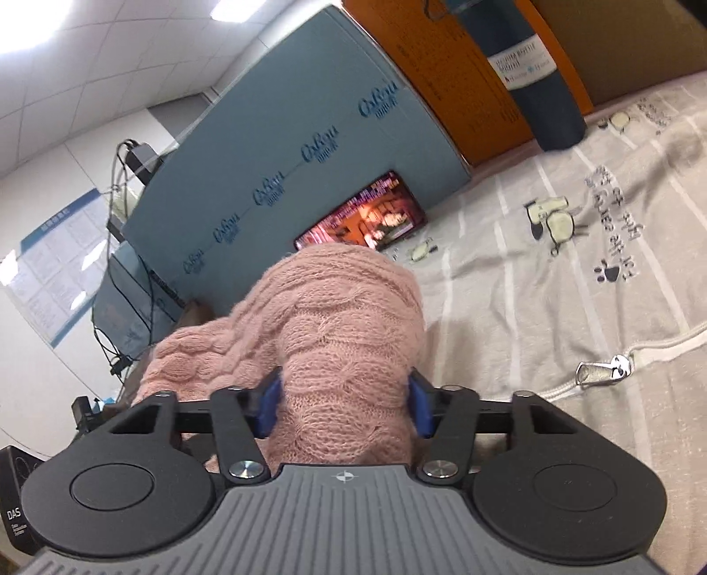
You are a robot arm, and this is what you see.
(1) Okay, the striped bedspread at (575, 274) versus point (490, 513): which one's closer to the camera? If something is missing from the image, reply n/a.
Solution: point (490, 513)
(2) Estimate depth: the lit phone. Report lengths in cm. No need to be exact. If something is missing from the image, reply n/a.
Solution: 37 centimetres
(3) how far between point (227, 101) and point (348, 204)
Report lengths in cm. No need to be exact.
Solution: 20 centimetres
